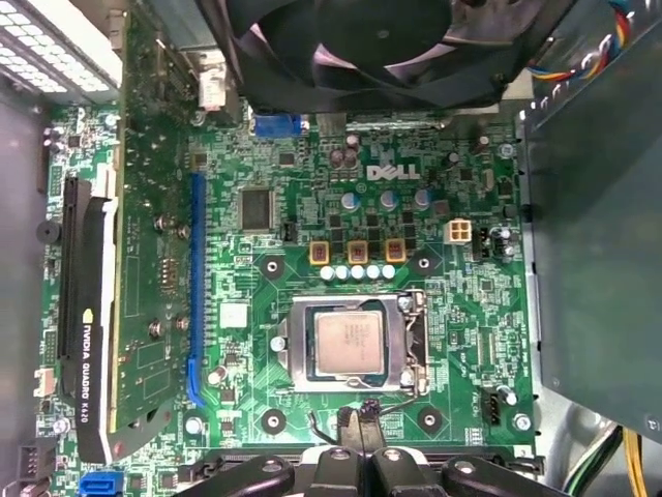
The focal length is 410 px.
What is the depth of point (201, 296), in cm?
20.0
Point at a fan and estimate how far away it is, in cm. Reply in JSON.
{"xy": [300, 56], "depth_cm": 13.6}
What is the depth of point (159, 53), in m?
0.167
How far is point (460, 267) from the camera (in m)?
0.202
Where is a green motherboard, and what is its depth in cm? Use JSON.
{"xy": [327, 216], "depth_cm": 20.7}
